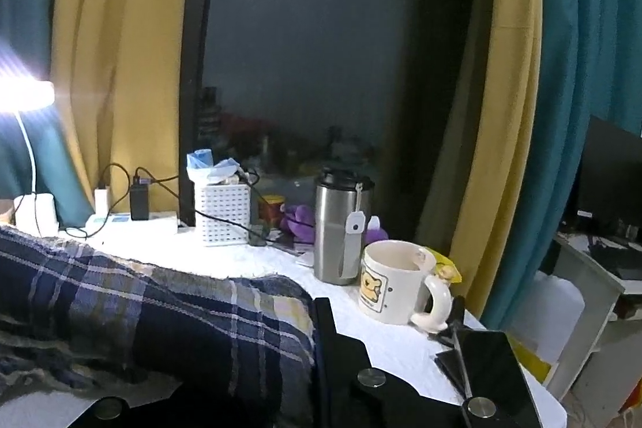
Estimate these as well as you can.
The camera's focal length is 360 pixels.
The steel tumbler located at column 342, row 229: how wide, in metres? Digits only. 0.073
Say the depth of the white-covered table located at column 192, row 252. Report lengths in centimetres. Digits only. 61.3
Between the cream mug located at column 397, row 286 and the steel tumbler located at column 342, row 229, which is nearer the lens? cream mug
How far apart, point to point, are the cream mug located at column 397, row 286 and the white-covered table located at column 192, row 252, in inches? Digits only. 14.2
